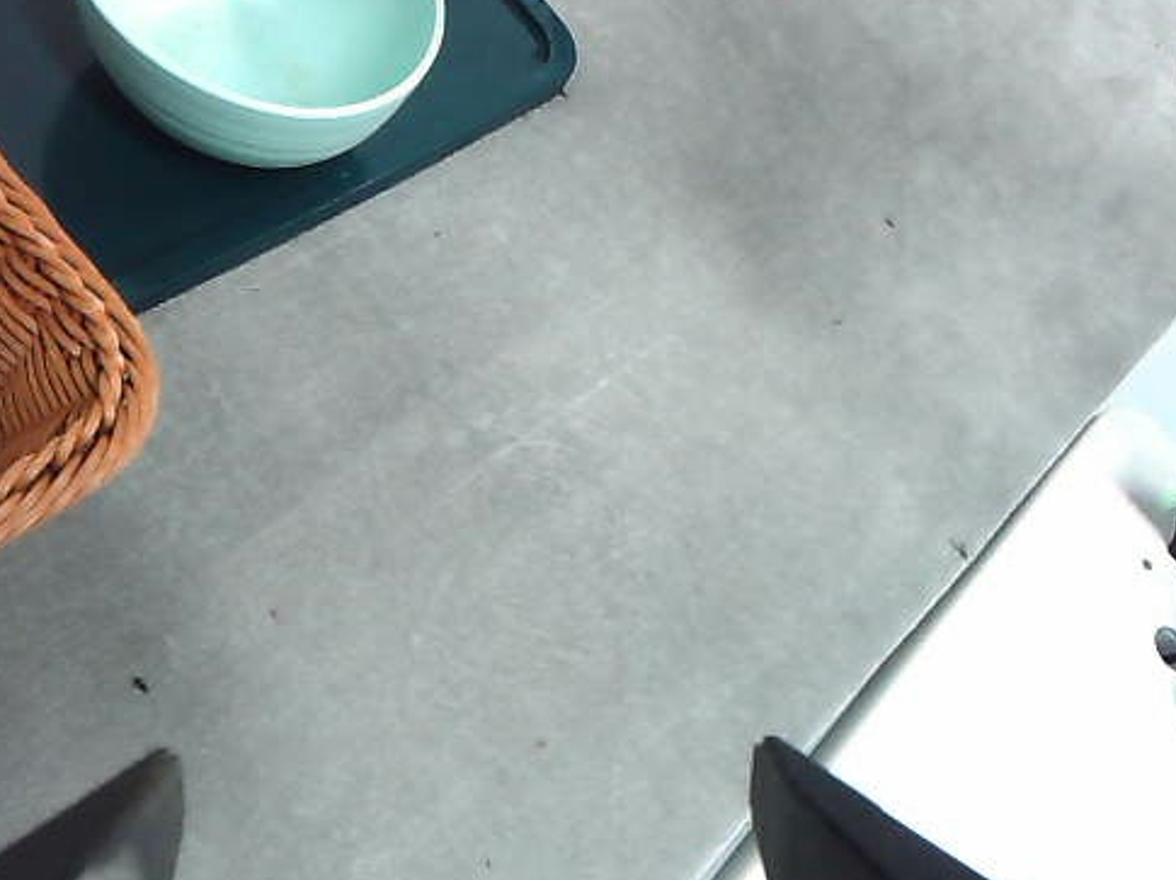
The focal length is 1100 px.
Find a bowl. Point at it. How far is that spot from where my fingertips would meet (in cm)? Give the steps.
Where the fingertips would meet: at (480, 775), depth ≈ 12.3 cm
Bowl: at (267, 47), depth ≈ 40.5 cm
Forward = object depth - fingertip depth = 40.5 - 12.3 = 28.2 cm
Right of the fingertips ≈ -7.6 cm
Down from the fingertips ≈ -20.0 cm
Distance = √(forward² + right² + down²) = √(28.2² + (-7.6)² + (-20.0)²) = 35.4 cm
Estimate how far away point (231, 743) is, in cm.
30.9
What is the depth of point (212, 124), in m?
0.34
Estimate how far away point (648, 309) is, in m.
0.43
